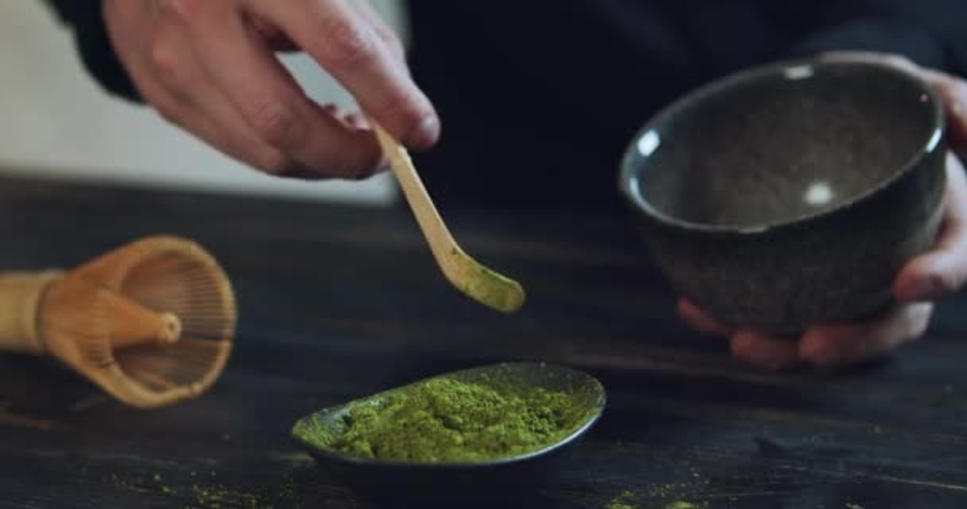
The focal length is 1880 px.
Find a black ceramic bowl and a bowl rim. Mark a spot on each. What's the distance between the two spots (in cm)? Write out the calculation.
Black ceramic bowl: at (789, 191), depth ~ 78.0 cm
Bowl rim: at (753, 77), depth ~ 77.4 cm
Offset in the image plane ~ 4.9 cm
Depth offset = 78.0 - 77.4 = 0.6 cm
Straight-line distance = sqrt(offset in the image plane**2 + depth offset**2) = sqrt(4.9**2 + 0.6**2) = 4.9 cm
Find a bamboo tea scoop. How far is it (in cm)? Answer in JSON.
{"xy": [442, 239], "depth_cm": 64.4}
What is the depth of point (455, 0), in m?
0.98
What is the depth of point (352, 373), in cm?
75.4
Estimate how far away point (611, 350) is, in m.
0.76
